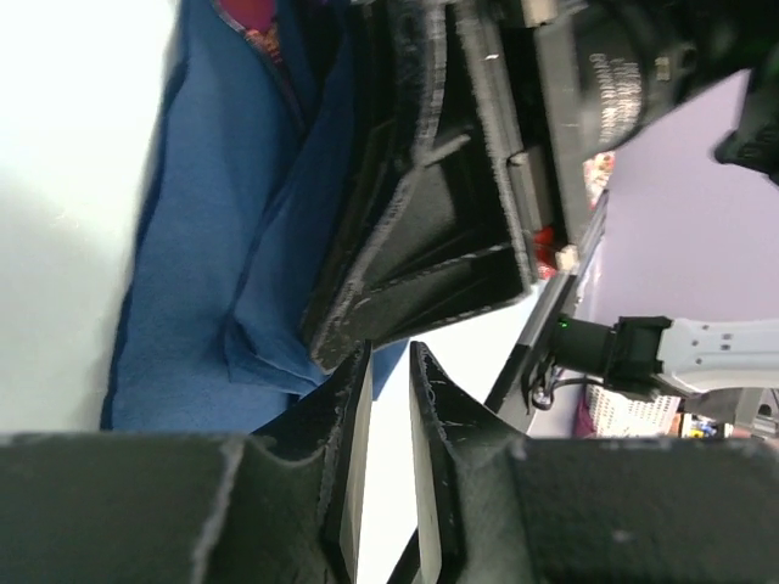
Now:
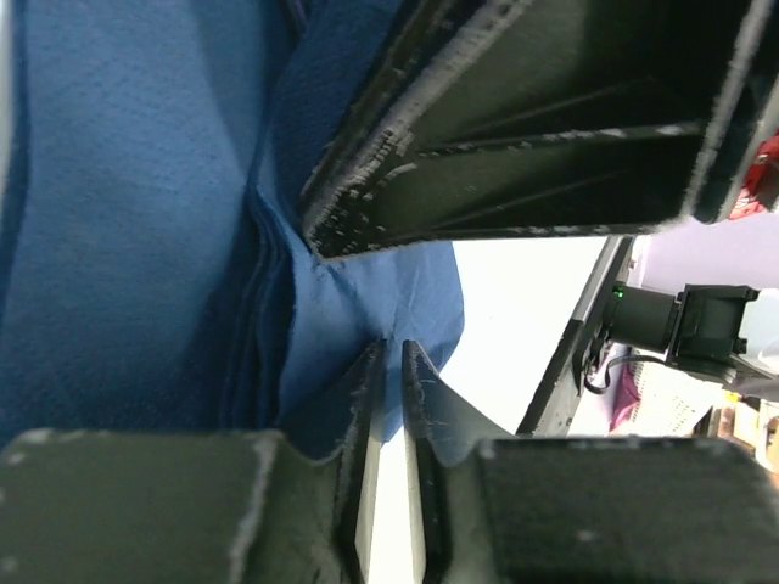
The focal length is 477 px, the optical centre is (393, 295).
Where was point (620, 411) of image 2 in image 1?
hidden
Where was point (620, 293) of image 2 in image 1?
[564, 324]
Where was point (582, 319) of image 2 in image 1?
[529, 345]
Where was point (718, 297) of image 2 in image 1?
[642, 326]
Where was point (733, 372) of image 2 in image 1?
[656, 391]
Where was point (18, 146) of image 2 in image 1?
[156, 176]
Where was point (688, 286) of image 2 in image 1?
[621, 318]
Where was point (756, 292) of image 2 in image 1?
[670, 321]
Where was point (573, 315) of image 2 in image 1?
[519, 343]
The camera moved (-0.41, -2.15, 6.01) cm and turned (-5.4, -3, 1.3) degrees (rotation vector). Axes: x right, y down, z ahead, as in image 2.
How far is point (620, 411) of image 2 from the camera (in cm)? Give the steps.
In image 1: hidden, so can't triangulate
Estimated depth ≈ 91.6 cm
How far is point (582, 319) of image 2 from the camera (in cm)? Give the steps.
In image 1: (529, 345)
Lens distortion: small
Corrected for the turn = (529, 345) rotated by (5.4, 3, -1.3) degrees = (556, 297)
Disparity in x = 556 − 582 = -26 px
Pixels from centre = 556 − 393 = 163 px
Depth = (focal length × move right − pixels from centre × move ahead) ÷ disparity = (477 × (-0.41) − 163 × 6.01) ÷ (-26) = (-195.57 − 979.63) ÷ (-26) = -1175.2 ÷ (-26) = 45.2 cm
